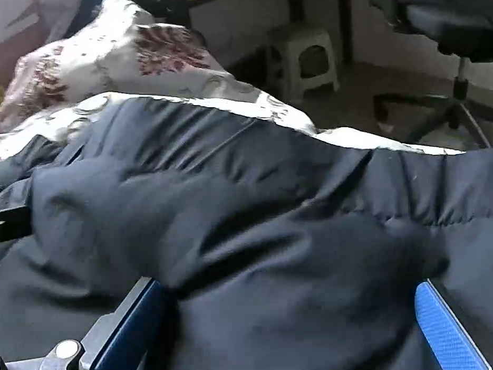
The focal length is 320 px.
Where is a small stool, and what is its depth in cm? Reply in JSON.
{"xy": [290, 39], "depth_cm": 126.3}
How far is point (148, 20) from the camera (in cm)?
54.7
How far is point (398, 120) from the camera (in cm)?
120.6
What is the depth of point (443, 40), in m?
0.66
